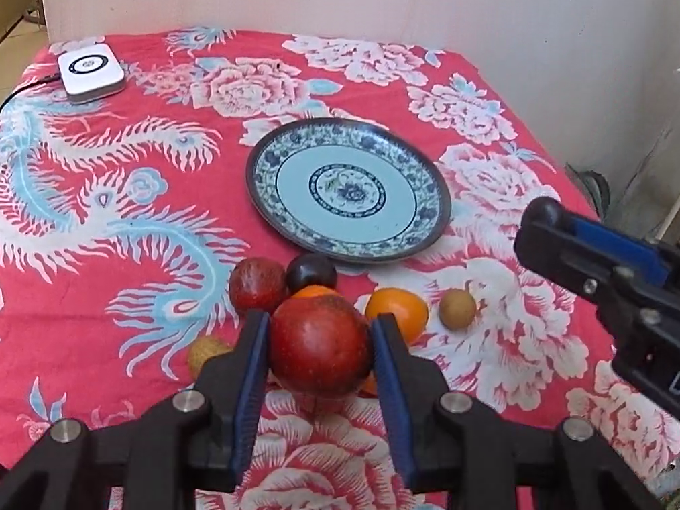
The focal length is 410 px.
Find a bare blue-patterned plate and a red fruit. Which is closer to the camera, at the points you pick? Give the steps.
Bare blue-patterned plate: at (343, 187), depth ≈ 29.8 cm
Red fruit: at (320, 345), depth ≈ 10.4 cm
Comparison: 10.4 < 29.8
Closer: red fruit
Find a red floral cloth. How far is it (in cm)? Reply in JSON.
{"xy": [97, 233], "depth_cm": 23.9}
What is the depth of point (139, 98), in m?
0.34
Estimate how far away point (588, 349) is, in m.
0.24
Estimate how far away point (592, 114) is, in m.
0.69
